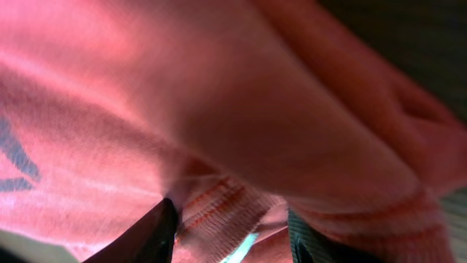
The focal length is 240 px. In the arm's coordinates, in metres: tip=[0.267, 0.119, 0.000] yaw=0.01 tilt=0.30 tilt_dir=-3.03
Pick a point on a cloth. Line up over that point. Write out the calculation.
Cloth: pixel (228, 97)
Going straight down, the gripper lands at: (230, 217)
Offset right in the image ≈ -0.002 m
Offset up in the image ≈ 0.049 m
Image right, in the arm's axes = (cos(yaw), sin(yaw)) = (cos(0.01), sin(0.01)) = (1.000, 0.010)
Image up, in the arm's axes = (-sin(yaw), cos(yaw)) = (-0.010, 1.000)
Move = offset right · image right + offset up · image up = -0.002 · (1.000, 0.010) + 0.049 · (-0.010, 1.000) = (-0.002, 0.049) m
Target = tip + move = (0.267, 0.119) + (-0.002, 0.049) = (0.265, 0.168) m
Distance to move = √((-0.002)² + 0.049²) = 0.049 m
Lined up already (within 0.02 m)? 0.049 ≥ 0.02, so no
